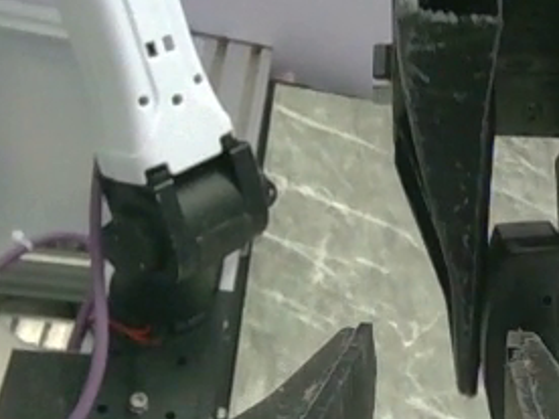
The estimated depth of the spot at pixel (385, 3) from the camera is 777 millimetres.
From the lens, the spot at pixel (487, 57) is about 182 millimetres away.
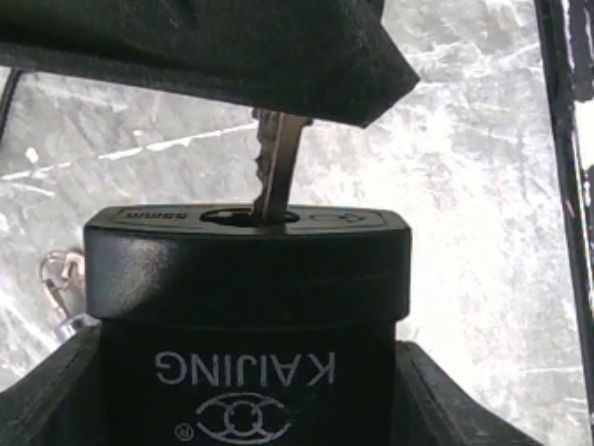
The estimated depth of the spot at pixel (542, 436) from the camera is 376 millimetres.
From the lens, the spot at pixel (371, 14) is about 123 millimetres away.
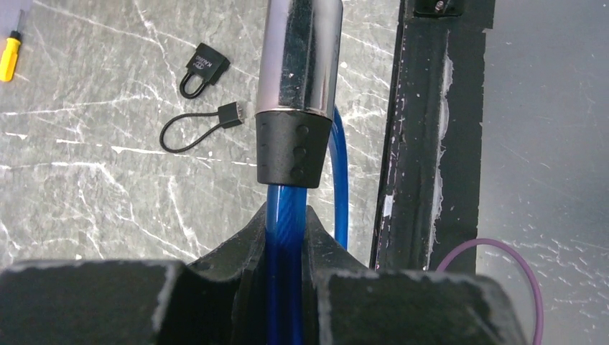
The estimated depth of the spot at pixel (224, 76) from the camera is 502 millimetres.
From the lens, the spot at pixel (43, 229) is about 493 millimetres away.
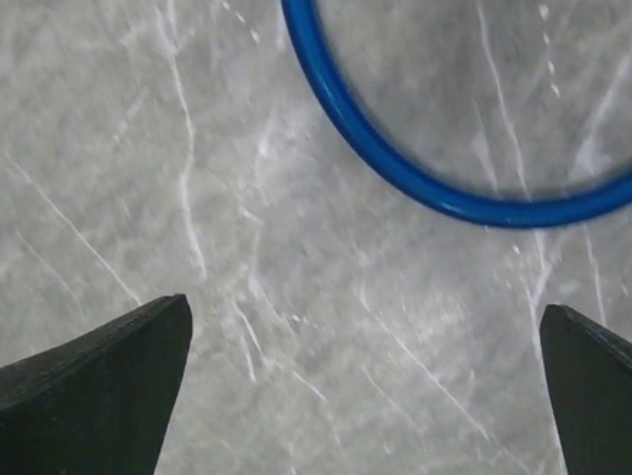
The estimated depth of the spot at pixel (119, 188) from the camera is 276 millimetres.
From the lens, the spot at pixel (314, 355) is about 285 millimetres away.
